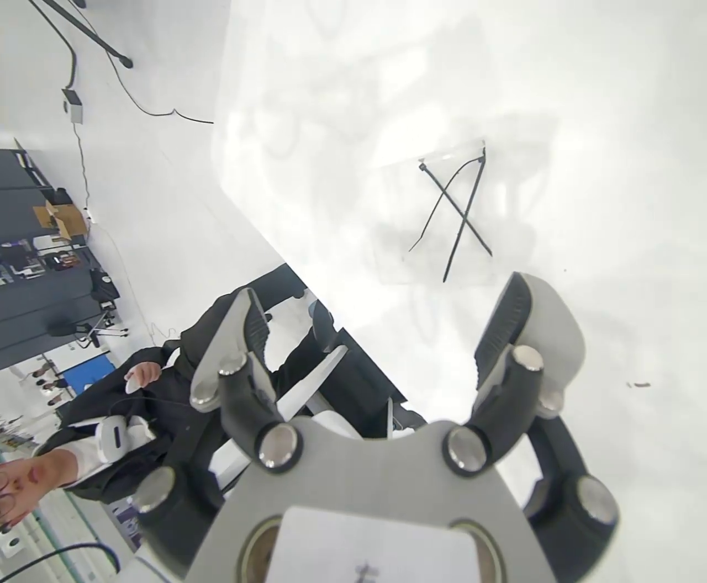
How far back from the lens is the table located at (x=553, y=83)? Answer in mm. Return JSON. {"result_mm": 145}
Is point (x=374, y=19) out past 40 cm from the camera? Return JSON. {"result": false}
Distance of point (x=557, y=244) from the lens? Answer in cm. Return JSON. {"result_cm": 17.1}
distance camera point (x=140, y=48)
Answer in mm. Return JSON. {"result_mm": 1381}
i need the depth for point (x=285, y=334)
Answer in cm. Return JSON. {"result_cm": 162.7}
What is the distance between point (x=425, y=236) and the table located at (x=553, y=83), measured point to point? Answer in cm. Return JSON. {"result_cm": 12.4}
